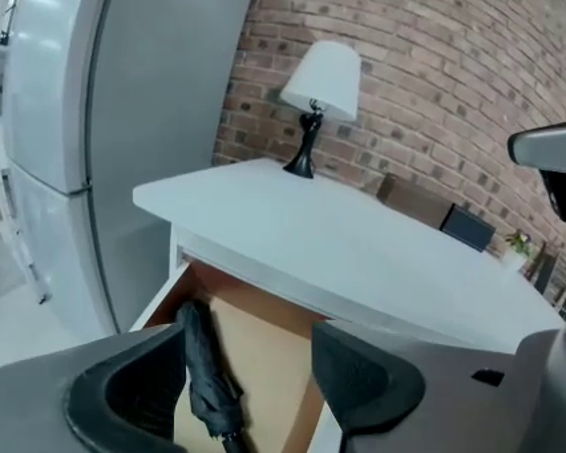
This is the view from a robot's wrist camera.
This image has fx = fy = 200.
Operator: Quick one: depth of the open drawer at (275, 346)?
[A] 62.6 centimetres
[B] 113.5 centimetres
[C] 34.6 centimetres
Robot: C
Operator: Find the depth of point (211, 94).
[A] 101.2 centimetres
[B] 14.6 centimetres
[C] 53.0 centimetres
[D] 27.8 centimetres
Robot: C
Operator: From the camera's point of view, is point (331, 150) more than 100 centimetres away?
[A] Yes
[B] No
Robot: B
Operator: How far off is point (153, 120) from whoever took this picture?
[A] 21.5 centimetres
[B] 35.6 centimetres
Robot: B
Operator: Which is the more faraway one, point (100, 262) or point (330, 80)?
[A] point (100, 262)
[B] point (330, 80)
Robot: B
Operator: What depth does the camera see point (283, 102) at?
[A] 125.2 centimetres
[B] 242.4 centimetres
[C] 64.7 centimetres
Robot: C
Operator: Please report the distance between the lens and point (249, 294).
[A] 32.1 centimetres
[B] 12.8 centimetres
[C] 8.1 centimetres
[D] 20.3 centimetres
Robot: A
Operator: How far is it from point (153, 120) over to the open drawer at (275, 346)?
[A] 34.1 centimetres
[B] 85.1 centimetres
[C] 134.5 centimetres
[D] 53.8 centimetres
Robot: D
